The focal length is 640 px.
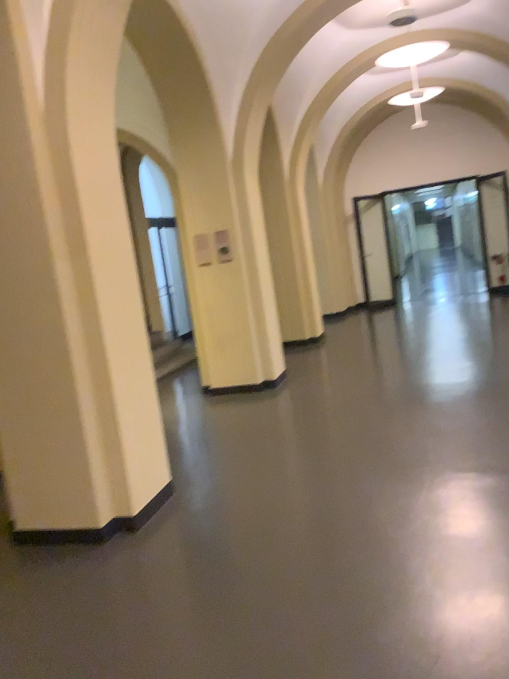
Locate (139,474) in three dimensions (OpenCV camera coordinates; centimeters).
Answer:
(-67, 78, 375)

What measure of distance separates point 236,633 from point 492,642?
92 centimetres

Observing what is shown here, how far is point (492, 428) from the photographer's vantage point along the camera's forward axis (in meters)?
4.39

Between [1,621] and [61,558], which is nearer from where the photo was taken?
[1,621]

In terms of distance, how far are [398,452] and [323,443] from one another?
593 mm

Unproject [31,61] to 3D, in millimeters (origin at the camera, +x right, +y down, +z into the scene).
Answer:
(-1150, -1434, 3250)

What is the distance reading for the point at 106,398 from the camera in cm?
354

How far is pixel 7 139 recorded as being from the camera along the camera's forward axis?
3.30 metres

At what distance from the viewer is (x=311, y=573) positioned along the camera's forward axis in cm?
286

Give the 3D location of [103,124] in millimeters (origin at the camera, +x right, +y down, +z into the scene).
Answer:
(-852, -1214, 3579)

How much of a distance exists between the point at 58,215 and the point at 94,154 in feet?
1.39

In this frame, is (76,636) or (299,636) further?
(76,636)

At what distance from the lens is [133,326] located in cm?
366

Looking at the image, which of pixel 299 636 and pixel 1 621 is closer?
pixel 299 636

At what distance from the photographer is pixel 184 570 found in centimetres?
305

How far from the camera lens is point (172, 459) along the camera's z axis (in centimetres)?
457

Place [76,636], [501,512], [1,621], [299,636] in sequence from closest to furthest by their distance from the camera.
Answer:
1. [299,636]
2. [76,636]
3. [1,621]
4. [501,512]

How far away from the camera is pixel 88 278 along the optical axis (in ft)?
11.3

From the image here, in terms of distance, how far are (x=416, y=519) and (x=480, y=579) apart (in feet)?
1.99

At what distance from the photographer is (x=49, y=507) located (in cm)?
363

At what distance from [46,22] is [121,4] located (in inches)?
16.8

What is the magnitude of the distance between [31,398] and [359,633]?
2119 mm

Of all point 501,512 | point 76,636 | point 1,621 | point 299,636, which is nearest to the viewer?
point 299,636
